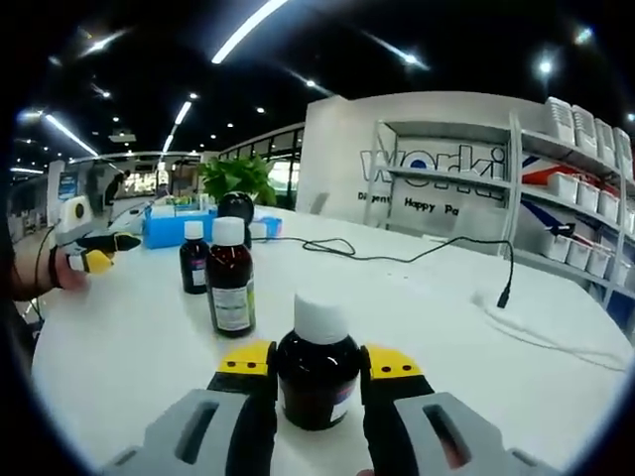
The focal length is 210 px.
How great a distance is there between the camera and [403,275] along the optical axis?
1.342ft

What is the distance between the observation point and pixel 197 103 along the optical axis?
304.0 centimetres

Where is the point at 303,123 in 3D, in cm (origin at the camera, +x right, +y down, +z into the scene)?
(-49.9, -268.3, 407.0)

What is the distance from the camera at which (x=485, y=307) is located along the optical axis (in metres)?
0.267

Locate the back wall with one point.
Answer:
[437, 169]

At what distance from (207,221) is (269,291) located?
1.060 feet

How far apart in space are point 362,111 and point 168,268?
3.299 meters

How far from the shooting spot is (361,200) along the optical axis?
2956 mm

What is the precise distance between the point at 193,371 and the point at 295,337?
12.0cm

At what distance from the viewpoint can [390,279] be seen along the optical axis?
15.14 inches

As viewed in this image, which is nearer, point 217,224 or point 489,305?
point 217,224

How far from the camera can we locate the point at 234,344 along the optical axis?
6.88 inches

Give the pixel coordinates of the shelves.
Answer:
(556, 198)

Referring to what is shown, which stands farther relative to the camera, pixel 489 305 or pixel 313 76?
pixel 313 76

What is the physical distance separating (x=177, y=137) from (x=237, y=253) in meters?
7.176

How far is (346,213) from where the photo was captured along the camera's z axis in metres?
3.143

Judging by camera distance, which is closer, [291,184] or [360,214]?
[360,214]

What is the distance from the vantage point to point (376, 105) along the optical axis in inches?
100.34

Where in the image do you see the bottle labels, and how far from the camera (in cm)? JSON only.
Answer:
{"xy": [233, 308], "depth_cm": 17.2}

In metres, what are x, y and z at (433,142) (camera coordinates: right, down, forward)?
(1.327, -1.272, 2.133)

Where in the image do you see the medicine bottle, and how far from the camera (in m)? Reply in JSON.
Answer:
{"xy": [317, 365], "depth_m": 0.084}
